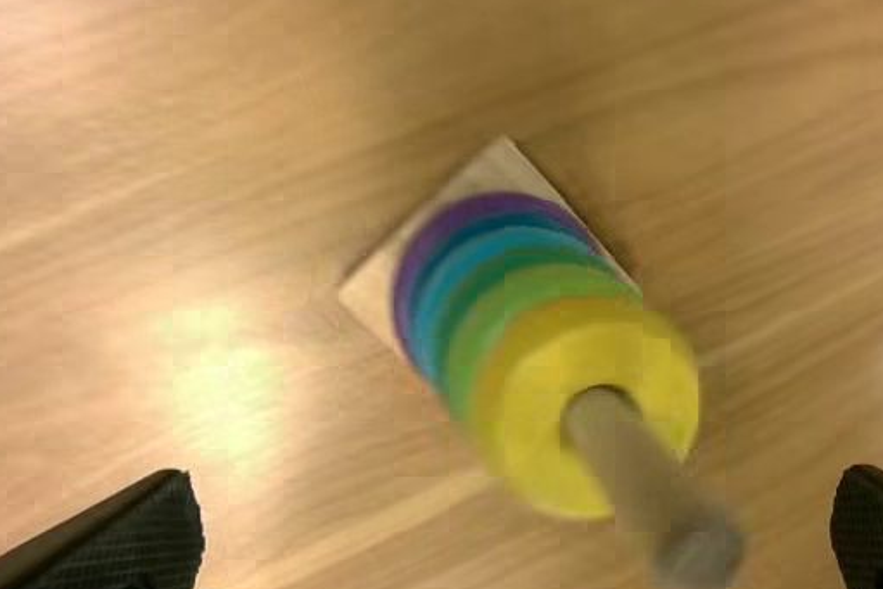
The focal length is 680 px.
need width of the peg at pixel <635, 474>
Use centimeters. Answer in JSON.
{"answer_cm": 1.3}
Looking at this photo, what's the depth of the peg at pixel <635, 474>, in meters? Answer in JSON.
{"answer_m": 0.107}
